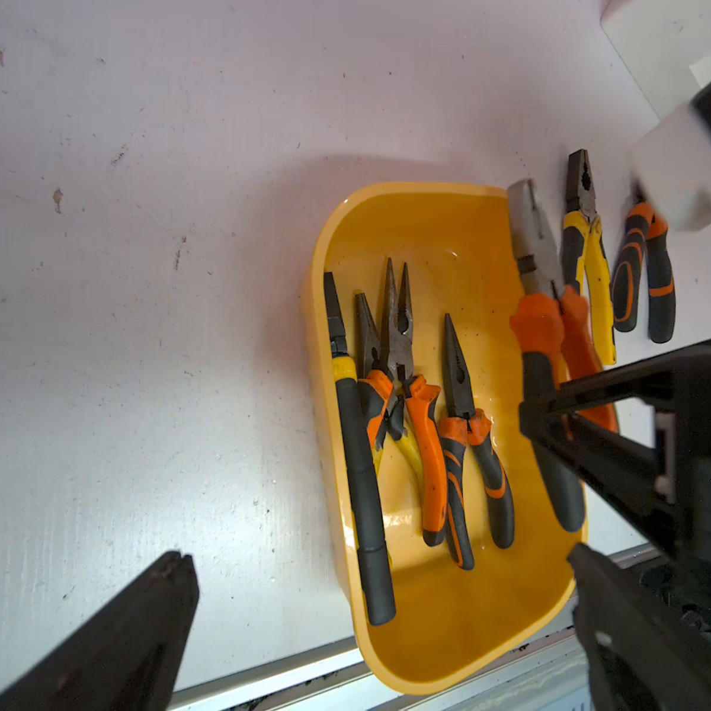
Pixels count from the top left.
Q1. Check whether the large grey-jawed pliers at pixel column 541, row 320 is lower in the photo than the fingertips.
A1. No.

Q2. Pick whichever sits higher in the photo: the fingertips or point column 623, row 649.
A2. In the photo, the fingertips appear higher than point column 623, row 649.

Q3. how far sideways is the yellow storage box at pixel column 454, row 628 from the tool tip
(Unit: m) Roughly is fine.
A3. The lateral shift required before the jaws line up with the yellow storage box at pixel column 454, row 628 is 0.05 metres right.

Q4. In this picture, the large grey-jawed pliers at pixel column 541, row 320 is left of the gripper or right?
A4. The side of the gripper that the large grey-jawed pliers at pixel column 541, row 320 is on is the right.

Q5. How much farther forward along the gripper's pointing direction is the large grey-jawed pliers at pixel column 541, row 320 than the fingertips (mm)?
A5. The axial distance from the jaws to the large grey-jawed pliers at pixel column 541, row 320 is 119 millimetres.

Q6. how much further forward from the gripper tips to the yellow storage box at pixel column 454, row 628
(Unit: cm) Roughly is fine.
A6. To be level with the yellow storage box at pixel column 454, row 628, the gripper must still advance 8 centimetres.

